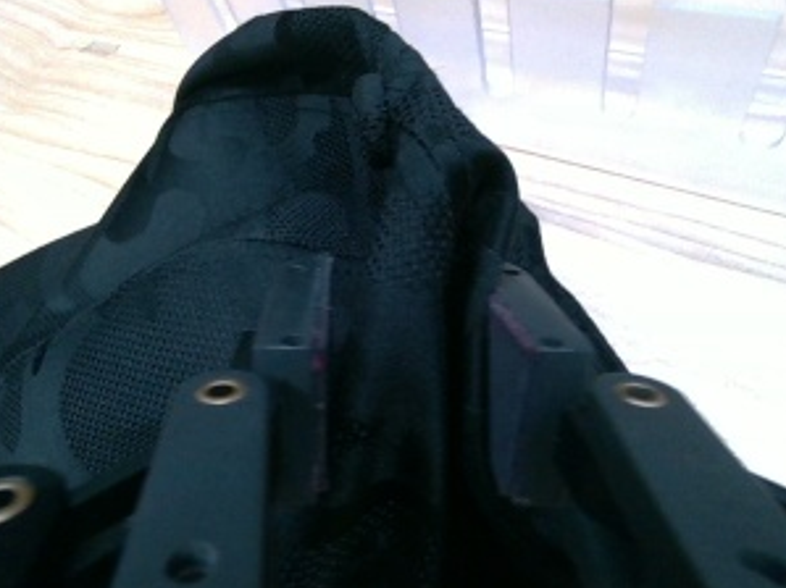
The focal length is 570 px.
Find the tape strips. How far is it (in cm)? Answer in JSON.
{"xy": [584, 35], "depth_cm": 15.7}
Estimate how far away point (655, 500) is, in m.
0.053
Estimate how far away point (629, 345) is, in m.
0.166
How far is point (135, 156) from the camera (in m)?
0.255
